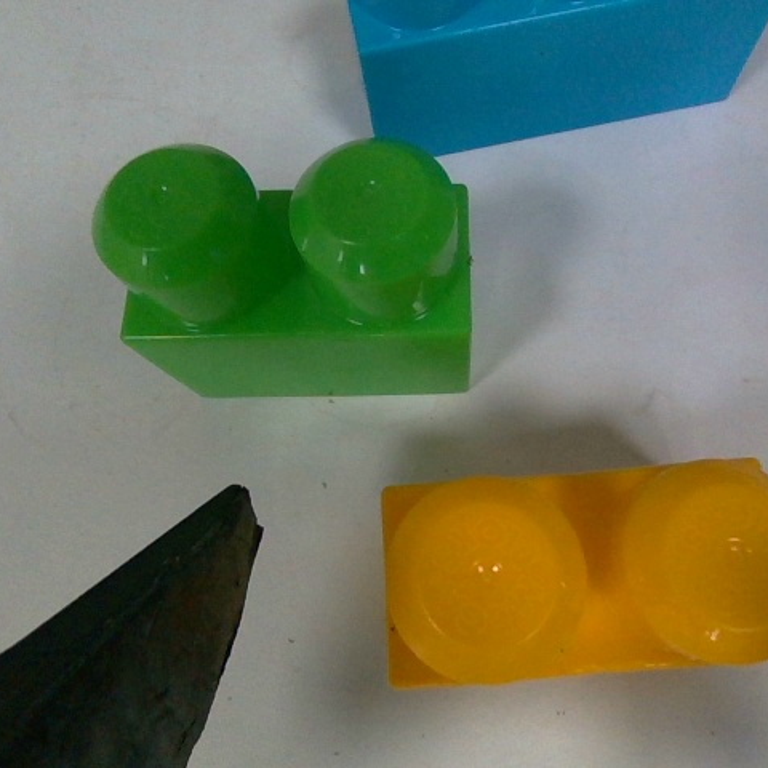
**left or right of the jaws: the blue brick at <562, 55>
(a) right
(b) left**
(a)

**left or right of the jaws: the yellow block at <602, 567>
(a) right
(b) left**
(a)

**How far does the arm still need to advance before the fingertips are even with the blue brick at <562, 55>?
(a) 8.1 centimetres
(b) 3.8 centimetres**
(a)

